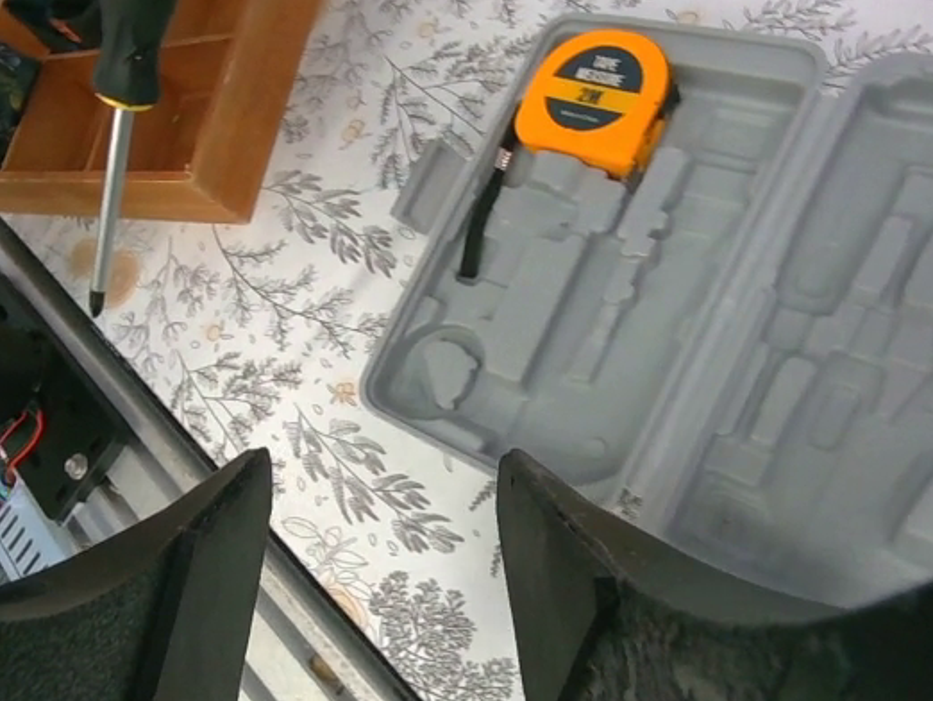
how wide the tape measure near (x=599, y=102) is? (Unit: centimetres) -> Close to 5.9 centimetres.
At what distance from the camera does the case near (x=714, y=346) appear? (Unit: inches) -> The depth is 9.8 inches.
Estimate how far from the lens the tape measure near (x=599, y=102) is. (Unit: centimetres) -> It's 28.8 centimetres away.
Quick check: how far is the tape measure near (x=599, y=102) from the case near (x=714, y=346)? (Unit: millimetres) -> About 114 millimetres.
